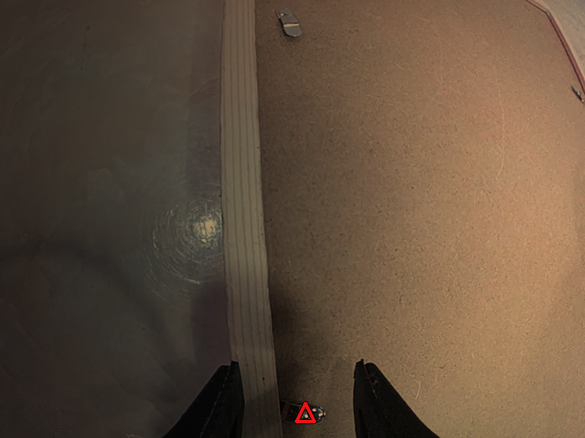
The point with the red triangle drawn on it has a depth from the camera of 10.8cm.
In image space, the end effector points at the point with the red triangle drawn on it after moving down.
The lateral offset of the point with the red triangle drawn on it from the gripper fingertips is 0.3cm right.
